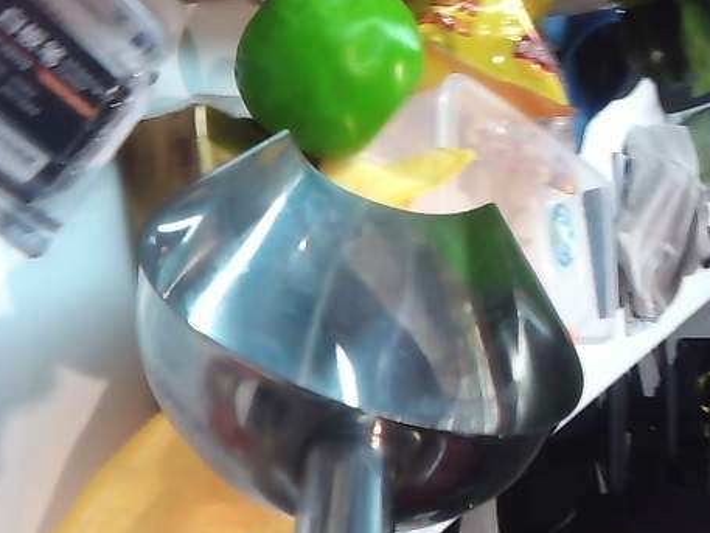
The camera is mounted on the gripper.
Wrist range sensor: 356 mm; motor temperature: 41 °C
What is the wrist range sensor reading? The wrist range sensor reads 356 mm.
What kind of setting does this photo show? It shows a cluttered indoor spot with packages and containers crowded together on a pale surface.
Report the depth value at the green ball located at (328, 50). 28.4 cm
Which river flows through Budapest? The Danube
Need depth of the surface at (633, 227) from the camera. 93.3 cm
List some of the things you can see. A shiny metal scoop-like piece, a round green object, a clear plastic container, a yellow packet, a dark package with a label
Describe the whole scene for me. A shiny, curved metal piece on a rod fills the middle of the view, with a bright green rounded object just beyond its rim. Behind it are a clear plastic container, a colourful yellow packet and other packaging. The picture is a little blurry and the background is cluttered.
